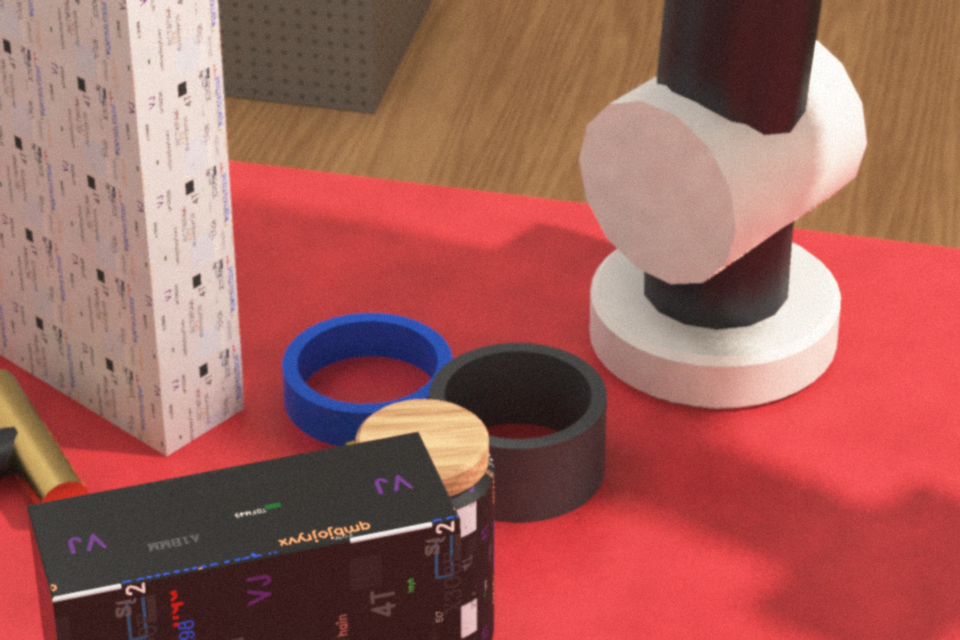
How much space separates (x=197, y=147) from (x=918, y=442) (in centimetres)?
41.3

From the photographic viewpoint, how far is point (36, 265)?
1441 millimetres

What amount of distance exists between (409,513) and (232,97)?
2.52m

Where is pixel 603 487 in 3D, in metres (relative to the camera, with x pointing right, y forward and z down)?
(0.064, 1.413, 0.087)

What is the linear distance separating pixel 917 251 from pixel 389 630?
601 mm

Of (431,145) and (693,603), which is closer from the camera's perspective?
(693,603)

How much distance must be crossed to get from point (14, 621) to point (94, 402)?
170 mm

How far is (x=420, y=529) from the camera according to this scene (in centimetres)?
107.0

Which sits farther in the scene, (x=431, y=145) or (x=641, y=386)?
(x=431, y=145)

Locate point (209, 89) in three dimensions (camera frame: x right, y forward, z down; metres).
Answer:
(-0.134, 1.347, -0.114)

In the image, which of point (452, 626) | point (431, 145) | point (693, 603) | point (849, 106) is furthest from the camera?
point (431, 145)

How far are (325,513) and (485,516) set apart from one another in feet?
0.62

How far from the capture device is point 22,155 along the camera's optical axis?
140.2 centimetres

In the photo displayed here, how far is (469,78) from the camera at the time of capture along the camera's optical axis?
141.40 inches

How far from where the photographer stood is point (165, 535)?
3.493ft

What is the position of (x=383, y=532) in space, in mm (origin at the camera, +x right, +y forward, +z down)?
(-38, 1066, 83)

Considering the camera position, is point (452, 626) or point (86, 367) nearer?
point (452, 626)

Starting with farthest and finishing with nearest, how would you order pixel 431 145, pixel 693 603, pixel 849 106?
pixel 431 145 → pixel 849 106 → pixel 693 603

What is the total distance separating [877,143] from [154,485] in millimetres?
2465

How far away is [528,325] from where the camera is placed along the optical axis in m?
1.53

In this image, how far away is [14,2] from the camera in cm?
134.5

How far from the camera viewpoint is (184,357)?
1414mm

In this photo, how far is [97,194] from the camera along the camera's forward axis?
4.493ft
